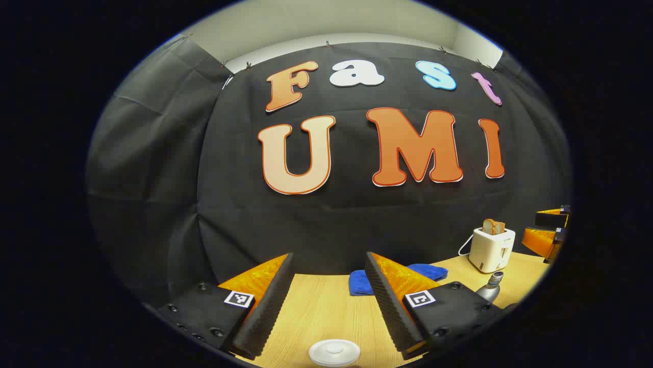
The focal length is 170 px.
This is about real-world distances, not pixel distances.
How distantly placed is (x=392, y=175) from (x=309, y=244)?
1.378ft

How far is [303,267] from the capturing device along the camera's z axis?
23.61 inches

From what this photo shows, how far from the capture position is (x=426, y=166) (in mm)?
500

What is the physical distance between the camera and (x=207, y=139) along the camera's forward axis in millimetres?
623

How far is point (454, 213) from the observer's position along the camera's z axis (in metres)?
0.509

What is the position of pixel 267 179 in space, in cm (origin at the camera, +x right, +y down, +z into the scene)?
(-24.3, -4.0, 62.4)

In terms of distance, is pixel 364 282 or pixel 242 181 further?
pixel 242 181

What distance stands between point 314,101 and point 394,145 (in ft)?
1.272

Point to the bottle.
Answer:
(490, 287)

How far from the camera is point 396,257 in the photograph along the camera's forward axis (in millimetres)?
543

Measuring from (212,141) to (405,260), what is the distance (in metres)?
1.054

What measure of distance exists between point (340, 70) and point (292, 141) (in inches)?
18.41

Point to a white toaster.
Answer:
[491,249]

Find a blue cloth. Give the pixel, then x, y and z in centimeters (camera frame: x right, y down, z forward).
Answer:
(359, 283), at (10.7, 35.8, 44.8)

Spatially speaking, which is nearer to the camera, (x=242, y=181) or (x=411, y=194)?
(x=411, y=194)

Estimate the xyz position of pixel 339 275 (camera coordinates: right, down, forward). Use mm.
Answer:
(49, 407, 584)

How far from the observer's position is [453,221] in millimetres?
511

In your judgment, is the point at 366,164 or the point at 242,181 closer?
the point at 366,164

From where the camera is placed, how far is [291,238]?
604 mm

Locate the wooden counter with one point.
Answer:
(316, 312)

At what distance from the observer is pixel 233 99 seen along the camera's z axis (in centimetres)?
66.0
